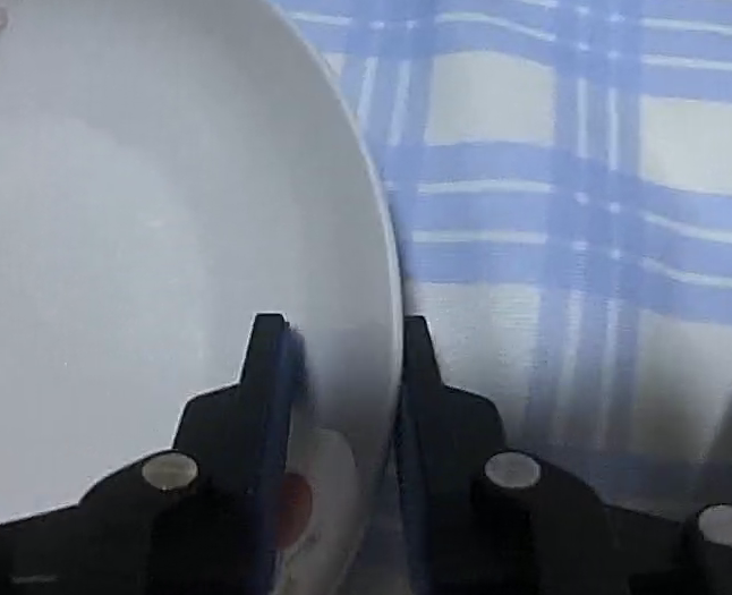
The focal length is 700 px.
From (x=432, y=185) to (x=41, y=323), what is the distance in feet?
0.305

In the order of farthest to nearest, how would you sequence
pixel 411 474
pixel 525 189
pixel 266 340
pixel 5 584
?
pixel 525 189 → pixel 266 340 → pixel 411 474 → pixel 5 584

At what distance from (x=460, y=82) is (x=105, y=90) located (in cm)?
8.2

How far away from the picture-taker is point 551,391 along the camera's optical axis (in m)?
0.128

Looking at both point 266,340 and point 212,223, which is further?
point 212,223

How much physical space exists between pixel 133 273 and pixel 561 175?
0.093 meters

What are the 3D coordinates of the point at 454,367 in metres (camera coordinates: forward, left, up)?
(0.132, -0.017, -0.014)

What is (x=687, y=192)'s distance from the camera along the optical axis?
13.4cm

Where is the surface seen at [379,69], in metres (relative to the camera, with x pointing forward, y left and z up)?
(0.149, -0.003, 0.050)

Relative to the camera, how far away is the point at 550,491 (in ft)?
0.262

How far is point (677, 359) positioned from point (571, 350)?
0.071ft

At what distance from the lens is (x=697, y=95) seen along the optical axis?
0.454ft

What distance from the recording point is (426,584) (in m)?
0.075

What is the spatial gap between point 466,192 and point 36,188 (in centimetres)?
10.1

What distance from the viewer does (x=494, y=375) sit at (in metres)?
0.130

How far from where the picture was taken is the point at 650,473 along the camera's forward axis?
12.2 centimetres

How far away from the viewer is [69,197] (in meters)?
0.153

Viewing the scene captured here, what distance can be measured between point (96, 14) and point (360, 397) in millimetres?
106

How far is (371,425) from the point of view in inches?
4.36

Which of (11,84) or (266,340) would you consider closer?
(266,340)

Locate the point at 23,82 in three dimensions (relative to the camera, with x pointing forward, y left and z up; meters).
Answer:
(0.155, 0.087, 0.051)

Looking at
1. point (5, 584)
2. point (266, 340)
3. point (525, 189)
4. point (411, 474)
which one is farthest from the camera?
point (525, 189)
